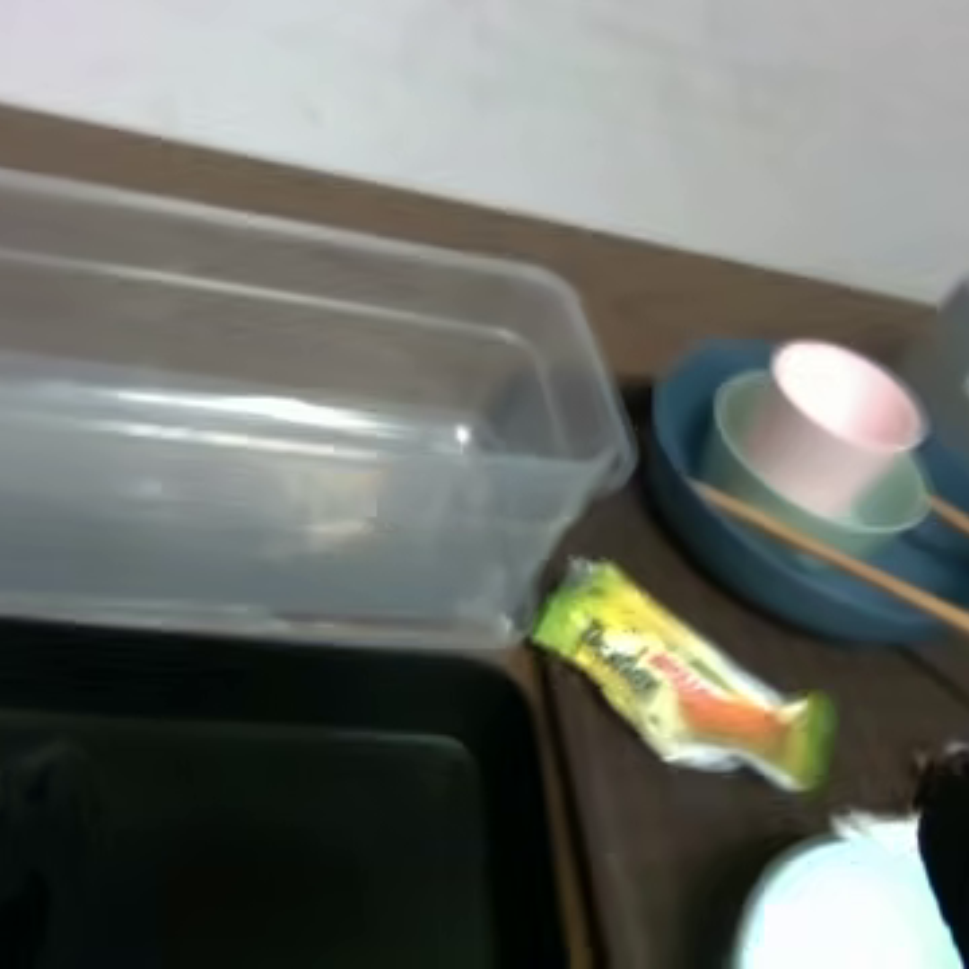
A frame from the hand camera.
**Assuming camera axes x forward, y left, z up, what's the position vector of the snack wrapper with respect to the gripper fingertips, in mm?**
(277, -81, -61)

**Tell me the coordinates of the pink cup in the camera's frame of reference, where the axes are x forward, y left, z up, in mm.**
(437, -173, 41)

